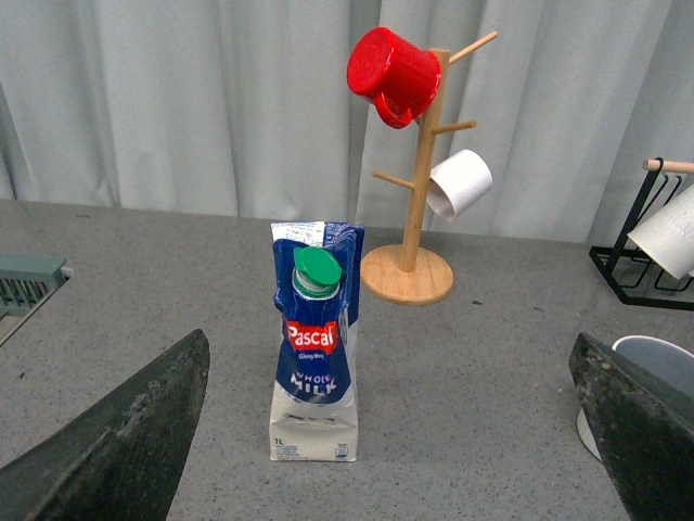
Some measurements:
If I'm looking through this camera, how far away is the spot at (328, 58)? 58.1 centimeters
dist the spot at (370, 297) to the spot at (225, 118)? 34.7 centimeters
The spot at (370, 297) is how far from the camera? 56.5 centimeters
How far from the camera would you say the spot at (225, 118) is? 64.6 centimeters
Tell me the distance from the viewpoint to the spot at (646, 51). 55.6 centimeters
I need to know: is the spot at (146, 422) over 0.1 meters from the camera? nope
